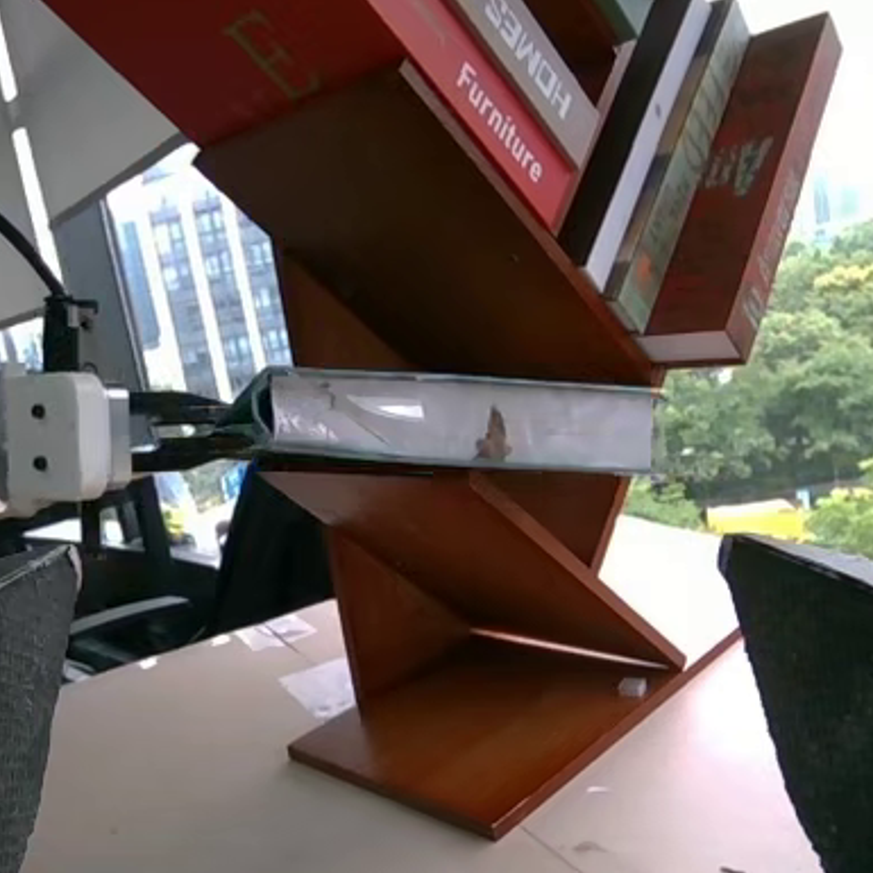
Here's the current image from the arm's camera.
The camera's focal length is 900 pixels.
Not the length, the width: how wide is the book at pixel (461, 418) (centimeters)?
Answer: 3.6 centimeters.
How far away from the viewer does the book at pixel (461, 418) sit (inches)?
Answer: 14.1 inches.
